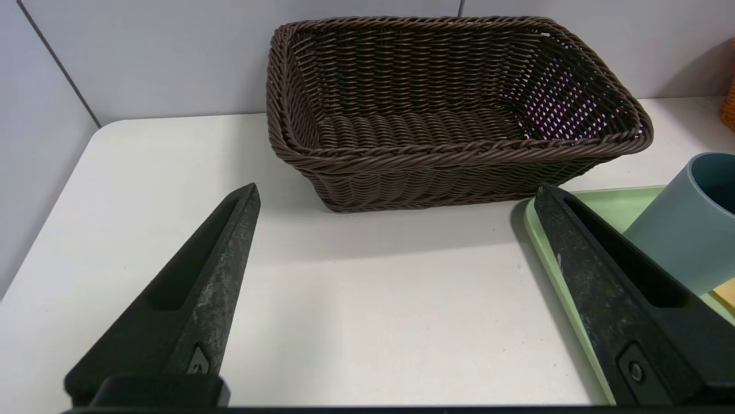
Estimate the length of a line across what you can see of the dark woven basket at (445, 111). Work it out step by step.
Physical size ≈ 29.0 cm
Opposite edges: (268, 118), (635, 100)
Size in pixels = √((635 - 268)² + (118 - 100)²) = 367 px
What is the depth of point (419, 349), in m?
0.265
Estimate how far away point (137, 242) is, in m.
0.314
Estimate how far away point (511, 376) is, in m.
0.255
